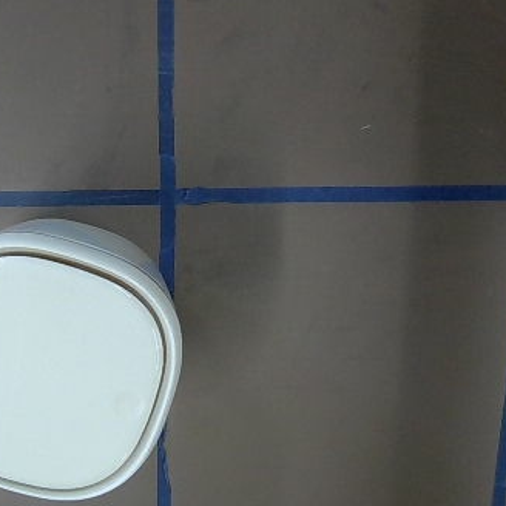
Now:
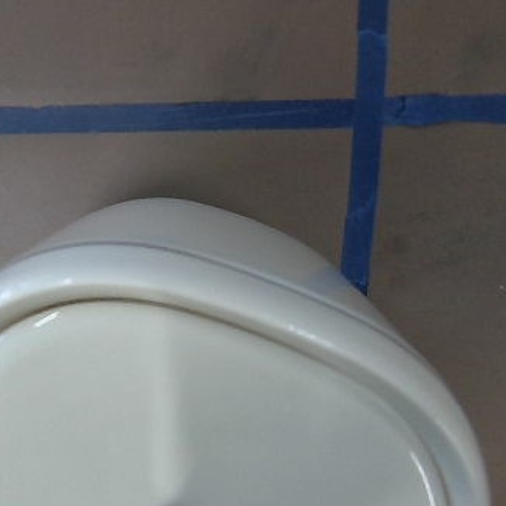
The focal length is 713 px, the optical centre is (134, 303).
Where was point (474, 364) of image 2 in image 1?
[234, 335]
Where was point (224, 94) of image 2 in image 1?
[90, 186]
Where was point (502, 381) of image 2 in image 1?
[250, 344]
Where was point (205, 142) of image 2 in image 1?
[81, 212]
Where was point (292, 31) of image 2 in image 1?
[124, 154]
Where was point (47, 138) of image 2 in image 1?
out of view
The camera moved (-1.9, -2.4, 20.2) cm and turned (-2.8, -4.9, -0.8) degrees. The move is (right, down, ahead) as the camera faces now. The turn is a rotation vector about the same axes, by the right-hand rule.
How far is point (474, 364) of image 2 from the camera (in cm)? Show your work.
In image 1: (234, 335)
Lens distortion: small
With the camera's turn undone = (234, 335) rotated by (2.8, 4.9, 0.8) degrees = (297, 302)
Parallax in x = 297 - 474 = -177 px
Pixels from centre = 297 - 134 = 163 px
Depth = (focal length * move right - pixels from centre * move ahead) / parallax = (713 * (-1.9) - 163 * 20.2) / (-177) = (-1354.7 - 3292.6) / (-177) = -4647.3 / (-177) = 26.3 cm
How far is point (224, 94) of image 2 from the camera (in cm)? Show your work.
In image 1: (90, 186)
Lens distortion: small
With the camera's turn undone = (90, 186) rotated by (2.8, 4.9, 0.8) degrees = (153, 150)
Parallax in x = 153 - 224 = -71 px
Pixels from centre = 153 - 134 = 19 px
Depth = (focal length * move right - pixels from centre * move ahead) / parallax = (713 * (-1.9) - 19 * 20.2) / (-71) = (-1354.7 - 383.8) / (-71) = -1738.5 / (-71) = 24.5 cm
